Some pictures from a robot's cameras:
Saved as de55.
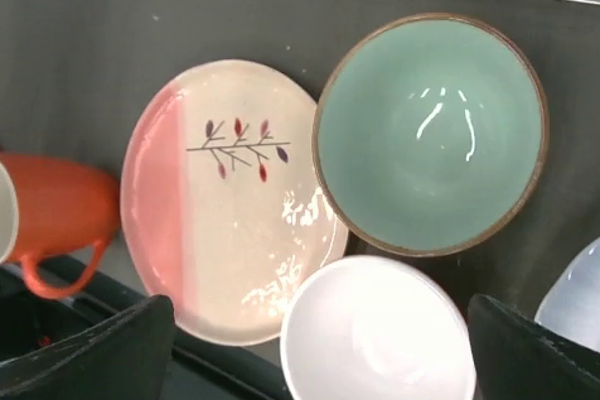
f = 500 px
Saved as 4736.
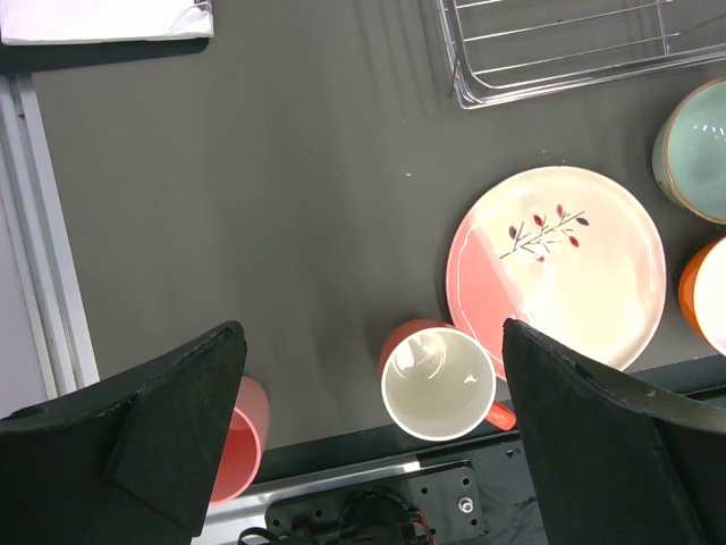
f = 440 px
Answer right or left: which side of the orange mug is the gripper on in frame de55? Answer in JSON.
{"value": "right"}
